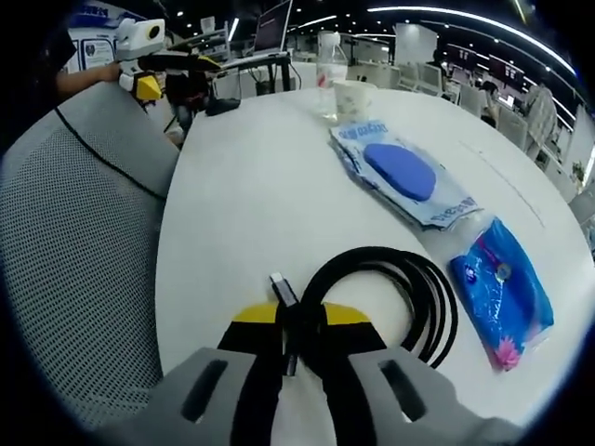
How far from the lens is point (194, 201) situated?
20.4cm

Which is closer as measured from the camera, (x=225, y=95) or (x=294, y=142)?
(x=294, y=142)

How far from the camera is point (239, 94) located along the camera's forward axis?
1.50m

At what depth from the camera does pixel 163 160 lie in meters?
0.26

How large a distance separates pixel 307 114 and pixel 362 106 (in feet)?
0.46

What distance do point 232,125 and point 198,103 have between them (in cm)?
193.8

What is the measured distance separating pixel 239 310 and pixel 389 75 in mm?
4294

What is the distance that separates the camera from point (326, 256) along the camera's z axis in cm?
15.1

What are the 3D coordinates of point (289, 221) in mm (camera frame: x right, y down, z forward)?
(-11, 2, 177)

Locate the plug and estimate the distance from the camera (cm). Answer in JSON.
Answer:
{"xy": [282, 286], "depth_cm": 12.4}

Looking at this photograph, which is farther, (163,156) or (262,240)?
(163,156)

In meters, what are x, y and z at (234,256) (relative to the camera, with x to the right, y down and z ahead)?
(-0.055, 0.031, 0.154)

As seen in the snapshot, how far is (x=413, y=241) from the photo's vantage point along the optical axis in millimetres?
155

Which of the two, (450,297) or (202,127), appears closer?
(450,297)

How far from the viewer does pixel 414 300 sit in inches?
4.55

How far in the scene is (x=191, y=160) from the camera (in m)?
0.27

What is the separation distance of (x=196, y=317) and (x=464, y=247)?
246mm

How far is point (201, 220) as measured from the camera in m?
0.18

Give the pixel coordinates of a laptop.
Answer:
[274,28]

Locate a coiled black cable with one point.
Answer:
(409, 279)
